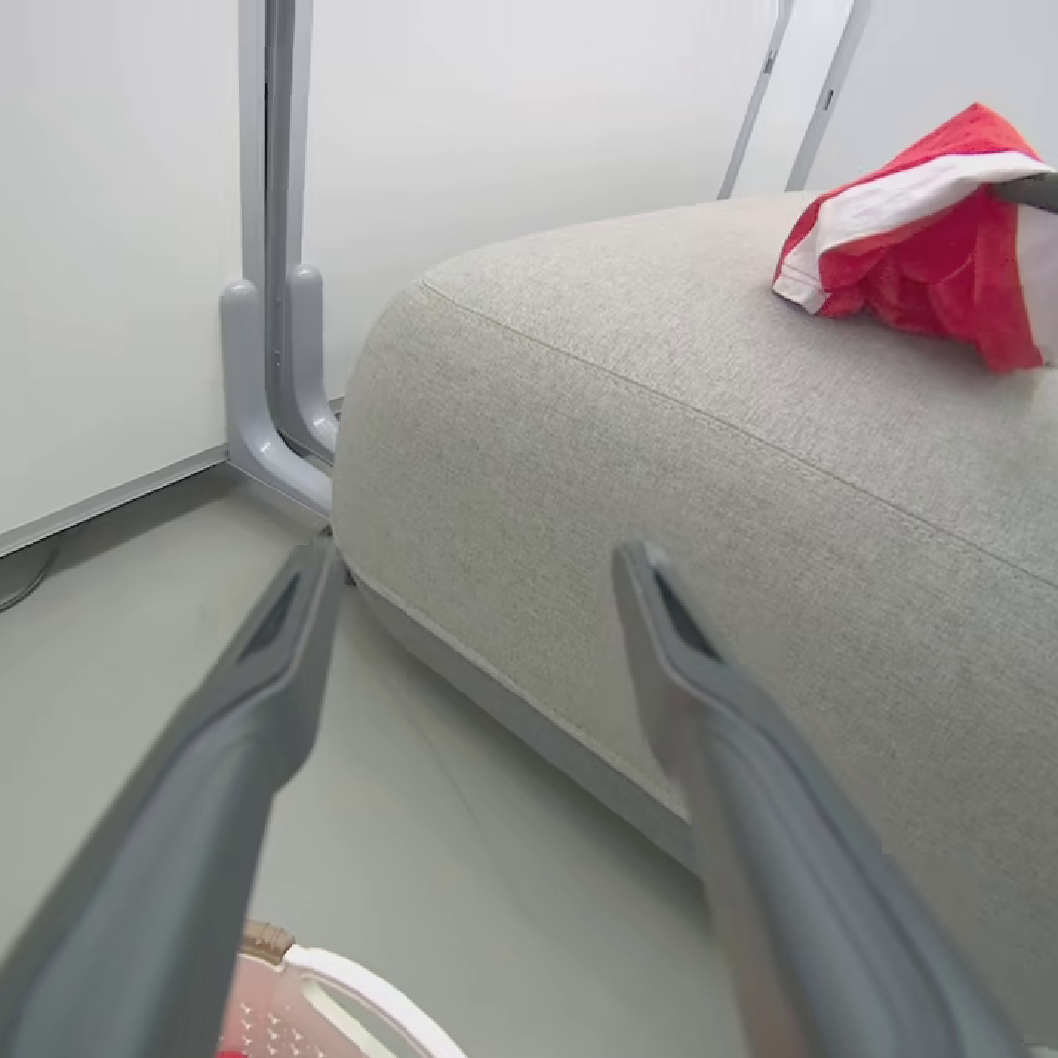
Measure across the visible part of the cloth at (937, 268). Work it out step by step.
True size ≈ 12.1 cm
Opposite edges: (876, 172), (1002, 372)
Size in pixels = √((1002 - 876)² + (372 - 172)²) = 236 px
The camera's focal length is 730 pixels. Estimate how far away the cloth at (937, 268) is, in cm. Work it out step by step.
Depth = focal length · true size / size in pixels = 730 · 12.1 / 236 = 37.4 cm
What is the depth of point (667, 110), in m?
1.110
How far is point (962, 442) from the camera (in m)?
0.331
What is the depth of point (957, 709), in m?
0.298
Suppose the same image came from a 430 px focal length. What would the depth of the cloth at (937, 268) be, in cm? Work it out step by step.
Depth = focal length · true size / size in pixels = 430 · 12.1 / 236 = 22.0 cm
